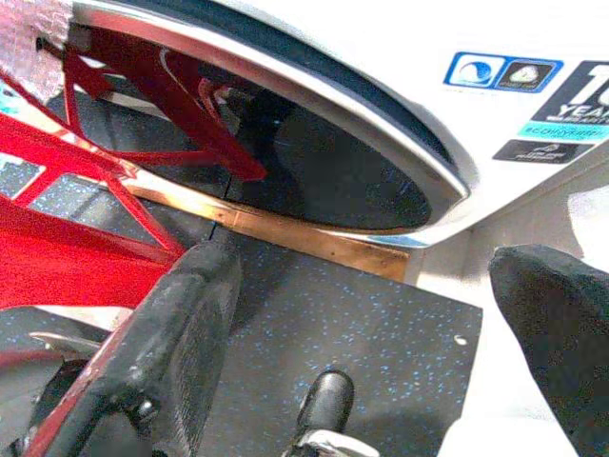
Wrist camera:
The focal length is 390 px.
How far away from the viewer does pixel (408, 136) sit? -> ~21 centimetres
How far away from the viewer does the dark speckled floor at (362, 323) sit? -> ~63 centimetres
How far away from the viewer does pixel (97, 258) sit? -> ~39 centimetres
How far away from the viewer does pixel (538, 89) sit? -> ~19 centimetres
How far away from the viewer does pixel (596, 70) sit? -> ~17 centimetres
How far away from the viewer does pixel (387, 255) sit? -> ~71 centimetres
